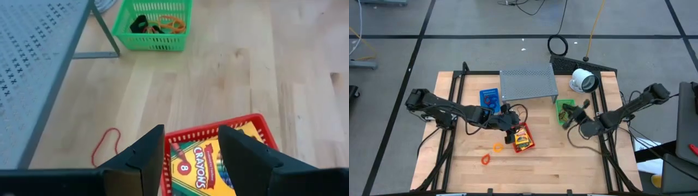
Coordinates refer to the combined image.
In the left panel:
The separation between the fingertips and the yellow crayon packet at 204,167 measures one hundred thirty-six millimetres.
